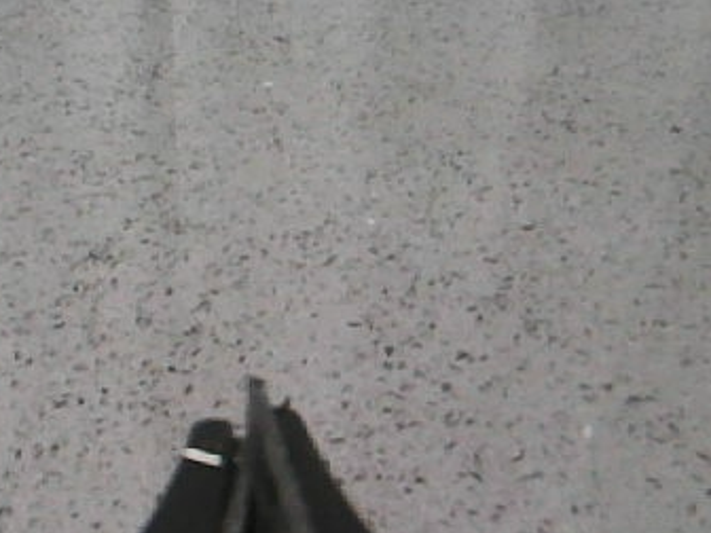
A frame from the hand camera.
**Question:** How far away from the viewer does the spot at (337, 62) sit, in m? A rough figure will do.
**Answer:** Around 0.33 m

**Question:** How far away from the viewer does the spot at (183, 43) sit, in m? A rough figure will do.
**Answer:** Around 0.34 m

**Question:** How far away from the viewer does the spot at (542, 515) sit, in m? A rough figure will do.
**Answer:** Around 0.19 m

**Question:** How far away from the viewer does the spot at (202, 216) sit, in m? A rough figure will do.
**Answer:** Around 0.26 m

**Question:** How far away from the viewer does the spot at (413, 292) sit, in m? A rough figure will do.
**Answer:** Around 0.24 m

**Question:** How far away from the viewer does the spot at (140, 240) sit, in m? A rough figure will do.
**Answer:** Around 0.25 m

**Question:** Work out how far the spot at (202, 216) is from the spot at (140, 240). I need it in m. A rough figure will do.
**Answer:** Around 0.02 m

